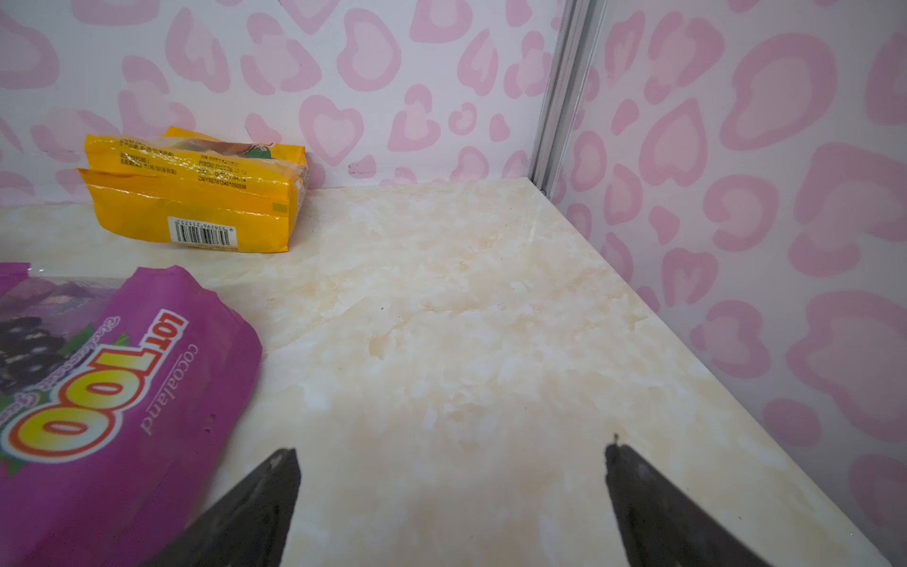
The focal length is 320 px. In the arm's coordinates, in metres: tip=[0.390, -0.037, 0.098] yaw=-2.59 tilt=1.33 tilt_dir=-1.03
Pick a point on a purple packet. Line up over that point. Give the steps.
Purple packet: pixel (123, 392)
Where the gripper would land: (438, 549)
Gap right in the picture ≈ -0.133 m
Gap up in the picture ≈ 0.034 m
Picture right, in the arm's axes = (cos(yaw), sin(yaw)) = (cos(-2.59), sin(-2.59)) = (-0.852, -0.524)
Picture up, in the arm's axes = (-sin(yaw), cos(yaw)) = (0.524, -0.852)
Move = gap right * picture right + gap up * picture up = -0.133 * (-0.852, -0.524) + 0.034 * (0.524, -0.852) = (0.131, 0.041) m
Goal = tip + move = (0.390, -0.037) + (0.131, 0.041) = (0.521, 0.004) m
Distance to move = sqrt(0.131^2 + 0.041^2) = 0.137 m
Already lined up (within 0.02 m)? 0.137 >= 0.02, so no
